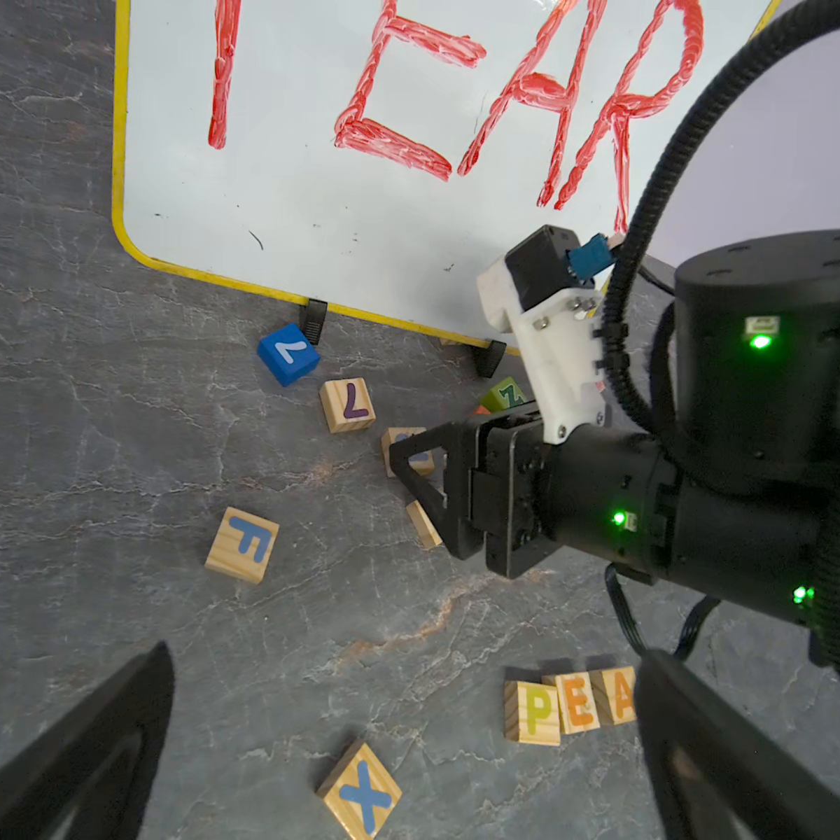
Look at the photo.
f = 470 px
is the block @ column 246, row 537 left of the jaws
yes
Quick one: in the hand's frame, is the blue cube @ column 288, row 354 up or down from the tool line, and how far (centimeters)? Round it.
The TCP, moving up or down in the end effector's frame to center on the blue cube @ column 288, row 354, needs to go 2 cm down.
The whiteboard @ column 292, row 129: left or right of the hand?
Left for the whiteboard @ column 292, row 129.
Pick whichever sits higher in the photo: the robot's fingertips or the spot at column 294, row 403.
The spot at column 294, row 403 is higher in the photo.
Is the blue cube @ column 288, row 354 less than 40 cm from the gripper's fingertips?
yes
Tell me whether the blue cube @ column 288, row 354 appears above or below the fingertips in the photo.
In the photo, the blue cube @ column 288, row 354 is above the fingertips.
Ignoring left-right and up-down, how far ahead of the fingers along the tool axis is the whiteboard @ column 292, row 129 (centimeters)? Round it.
25 cm ahead.
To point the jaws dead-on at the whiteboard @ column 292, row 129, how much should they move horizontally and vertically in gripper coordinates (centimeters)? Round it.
Move the gripper 6 cm to the left and 10 cm up.
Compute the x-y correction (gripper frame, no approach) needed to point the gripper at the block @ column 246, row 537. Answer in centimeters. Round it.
To center the block @ column 246, row 537 on the tool axis, the gripper moves 8 cm to the left and 8 cm down.
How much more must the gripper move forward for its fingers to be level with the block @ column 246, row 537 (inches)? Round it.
5 in in the pointing direction.
